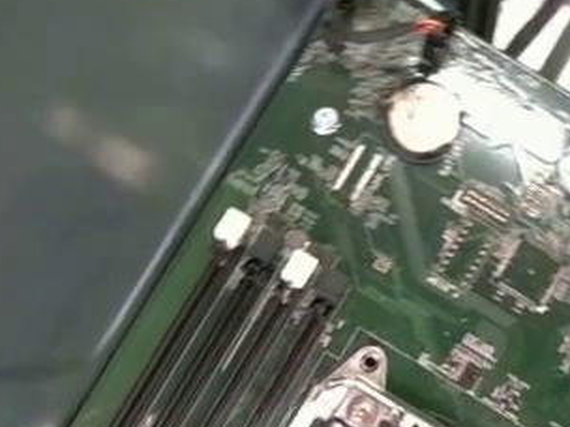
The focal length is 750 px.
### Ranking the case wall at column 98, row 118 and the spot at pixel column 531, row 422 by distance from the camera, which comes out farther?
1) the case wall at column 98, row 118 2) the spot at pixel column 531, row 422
2

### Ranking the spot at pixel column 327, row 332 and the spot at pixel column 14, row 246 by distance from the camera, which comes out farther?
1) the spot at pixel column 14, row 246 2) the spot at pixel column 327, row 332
2

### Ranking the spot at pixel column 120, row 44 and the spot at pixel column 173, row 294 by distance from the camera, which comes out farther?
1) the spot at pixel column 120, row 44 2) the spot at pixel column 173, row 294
2

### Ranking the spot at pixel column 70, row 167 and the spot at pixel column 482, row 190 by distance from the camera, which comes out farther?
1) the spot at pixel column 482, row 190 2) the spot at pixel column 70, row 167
1

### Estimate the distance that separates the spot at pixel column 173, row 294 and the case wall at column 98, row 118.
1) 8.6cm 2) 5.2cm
1

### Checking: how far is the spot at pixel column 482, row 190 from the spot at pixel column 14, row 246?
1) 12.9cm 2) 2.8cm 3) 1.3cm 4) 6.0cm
1

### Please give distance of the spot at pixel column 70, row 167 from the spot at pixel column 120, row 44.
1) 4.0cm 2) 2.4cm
2

